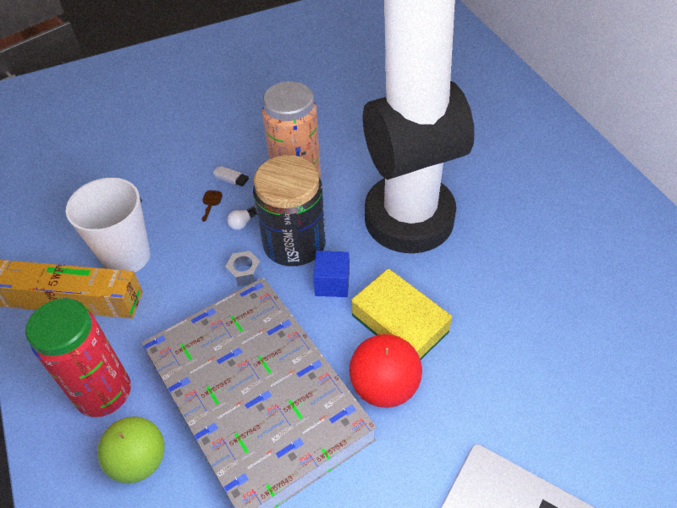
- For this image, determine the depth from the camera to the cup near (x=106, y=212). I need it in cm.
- about 85.1 centimetres
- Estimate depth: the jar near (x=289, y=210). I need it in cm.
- about 77.2 centimetres
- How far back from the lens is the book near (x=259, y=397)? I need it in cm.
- about 70.7 centimetres
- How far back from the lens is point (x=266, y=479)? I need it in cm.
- about 65.2 centimetres
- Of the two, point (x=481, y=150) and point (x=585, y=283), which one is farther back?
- point (x=481, y=150)
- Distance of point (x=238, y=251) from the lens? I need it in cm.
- about 87.8 centimetres
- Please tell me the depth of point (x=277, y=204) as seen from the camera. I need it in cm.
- about 76.5 centimetres
